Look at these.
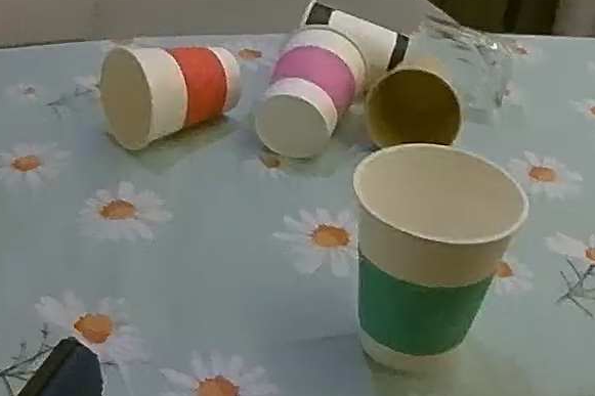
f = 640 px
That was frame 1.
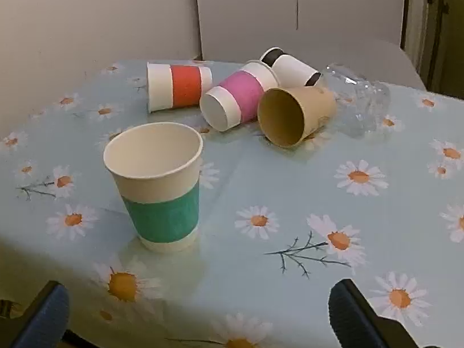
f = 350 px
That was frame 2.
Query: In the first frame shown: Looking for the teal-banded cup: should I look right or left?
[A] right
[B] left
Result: [A] right
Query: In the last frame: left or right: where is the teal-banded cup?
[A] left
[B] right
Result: [A] left
